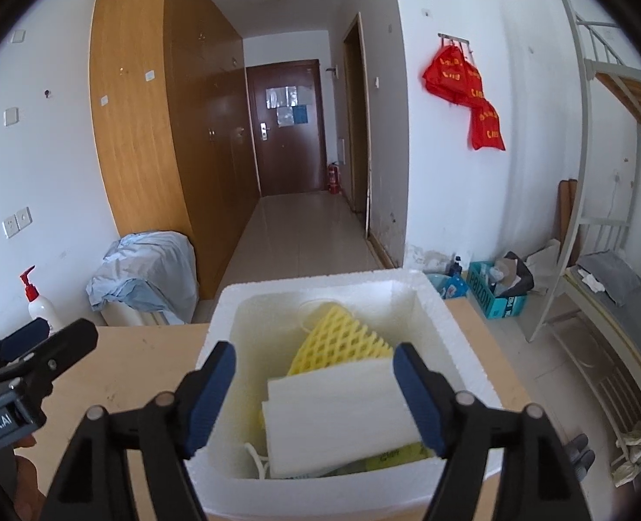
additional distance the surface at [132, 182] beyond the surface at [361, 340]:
1.07 metres.
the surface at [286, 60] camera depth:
2.89 metres.
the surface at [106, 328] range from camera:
0.40 metres.
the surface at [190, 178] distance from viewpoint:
1.44 metres.
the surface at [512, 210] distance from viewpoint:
1.41 metres.
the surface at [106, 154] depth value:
1.13 metres.
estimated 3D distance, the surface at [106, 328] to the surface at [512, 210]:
2.04 metres.
